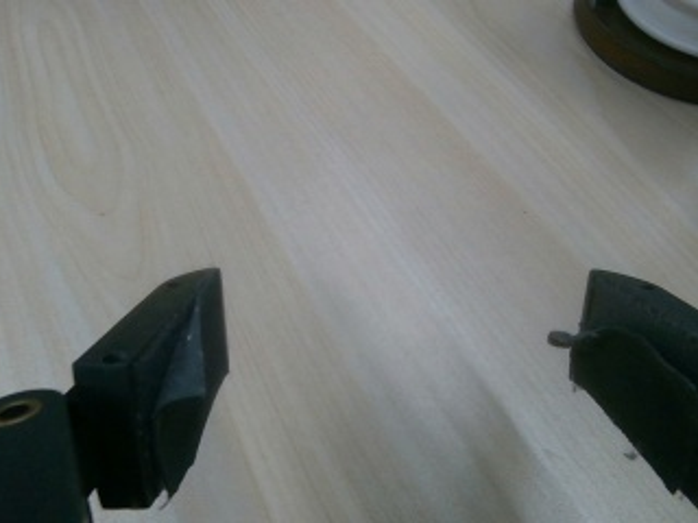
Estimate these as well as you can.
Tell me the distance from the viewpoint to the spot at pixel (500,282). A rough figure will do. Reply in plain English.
The distance between the lens and the spot at pixel (500,282) is 6 in.
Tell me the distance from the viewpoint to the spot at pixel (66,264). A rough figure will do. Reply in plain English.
The distance between the lens and the spot at pixel (66,264) is 6 in.
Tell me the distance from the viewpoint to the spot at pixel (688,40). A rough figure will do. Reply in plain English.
The distance between the lens and the spot at pixel (688,40) is 7 in.
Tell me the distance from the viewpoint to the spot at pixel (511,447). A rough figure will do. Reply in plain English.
The distance between the lens and the spot at pixel (511,447) is 5 in.
